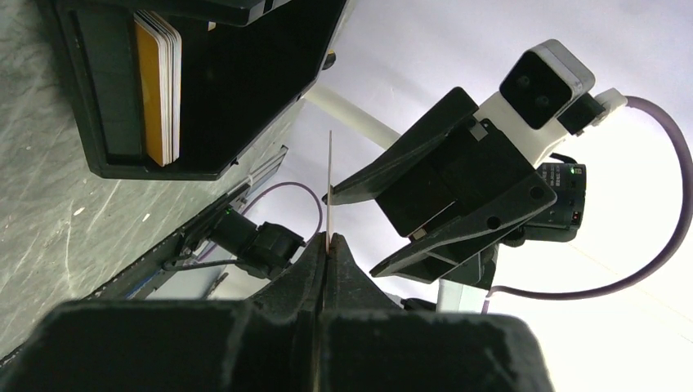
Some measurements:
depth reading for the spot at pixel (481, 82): 663 mm
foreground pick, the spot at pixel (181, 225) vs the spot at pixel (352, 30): the spot at pixel (181, 225)
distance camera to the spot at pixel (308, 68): 290 mm
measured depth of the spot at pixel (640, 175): 653 mm
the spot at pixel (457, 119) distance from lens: 232 mm
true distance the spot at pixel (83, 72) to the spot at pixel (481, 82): 657 mm
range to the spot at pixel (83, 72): 142 mm
